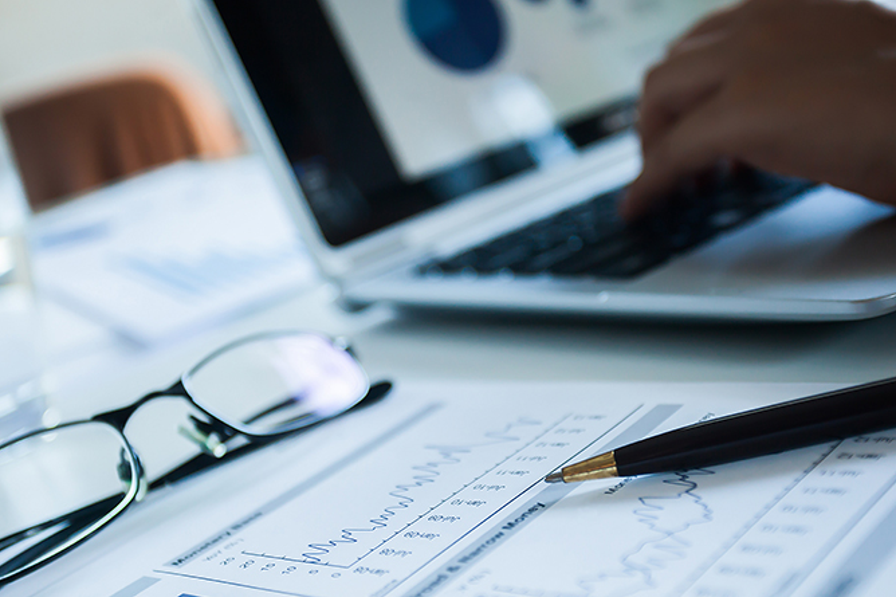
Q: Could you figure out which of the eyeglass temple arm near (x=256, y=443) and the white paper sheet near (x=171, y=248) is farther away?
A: The white paper sheet.
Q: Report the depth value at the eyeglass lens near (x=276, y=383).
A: About 393 mm.
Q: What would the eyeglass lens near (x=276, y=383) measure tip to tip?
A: About 50 mm.
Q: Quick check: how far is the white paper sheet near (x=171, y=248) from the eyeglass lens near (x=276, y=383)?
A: About 210 mm.
